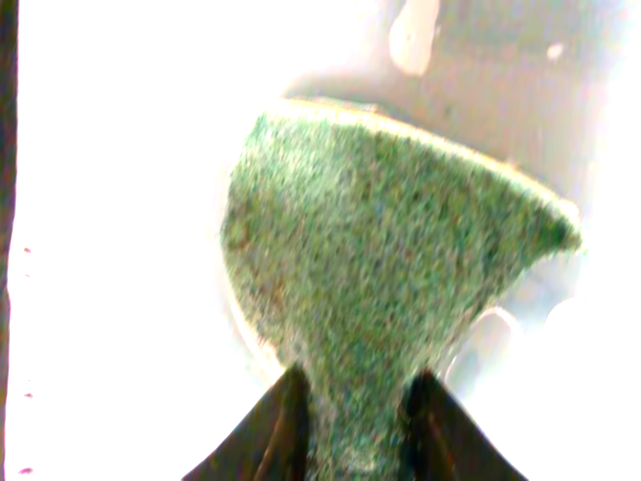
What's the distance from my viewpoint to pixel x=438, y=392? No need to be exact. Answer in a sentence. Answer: The distance between the lens and pixel x=438, y=392 is 0.08 m.
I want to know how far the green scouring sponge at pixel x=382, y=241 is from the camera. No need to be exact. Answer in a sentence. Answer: Relative to the camera, the green scouring sponge at pixel x=382, y=241 sits at a depth of 0.08 m.
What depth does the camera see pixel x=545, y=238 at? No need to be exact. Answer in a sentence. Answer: Looking through the camera, pixel x=545, y=238 is about 0.08 m away.
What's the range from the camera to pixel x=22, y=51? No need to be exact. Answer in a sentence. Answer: Along the camera's viewing axis, pixel x=22, y=51 is 0.10 m out.
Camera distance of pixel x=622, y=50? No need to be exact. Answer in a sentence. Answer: The camera is separated from pixel x=622, y=50 by 0.08 m.
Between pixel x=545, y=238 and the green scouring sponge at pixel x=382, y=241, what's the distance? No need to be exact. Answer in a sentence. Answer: As the crow flies, pixel x=545, y=238 to the green scouring sponge at pixel x=382, y=241 is 0.03 m.
